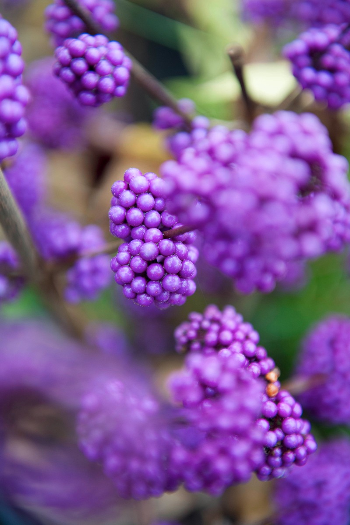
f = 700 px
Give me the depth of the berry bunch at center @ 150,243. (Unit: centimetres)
13.3 cm.
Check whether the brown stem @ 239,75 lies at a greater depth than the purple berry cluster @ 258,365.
Yes.
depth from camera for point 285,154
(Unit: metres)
0.114 m.
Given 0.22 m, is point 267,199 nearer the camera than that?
Yes.
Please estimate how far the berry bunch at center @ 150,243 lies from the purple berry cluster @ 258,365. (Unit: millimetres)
35 mm.
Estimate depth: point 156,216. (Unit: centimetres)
13.5 cm.
